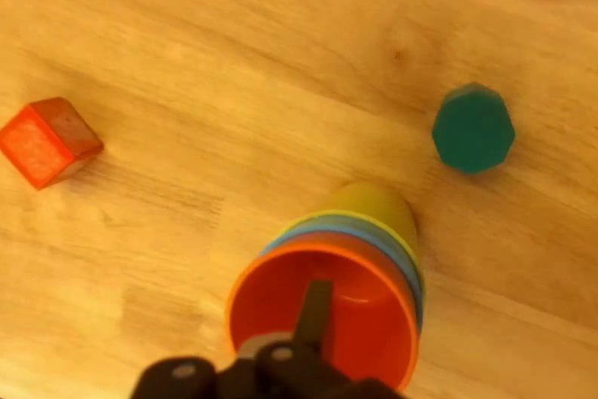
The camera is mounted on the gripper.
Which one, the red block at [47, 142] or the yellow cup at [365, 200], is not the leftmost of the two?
the yellow cup
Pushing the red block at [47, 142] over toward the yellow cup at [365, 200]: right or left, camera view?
right
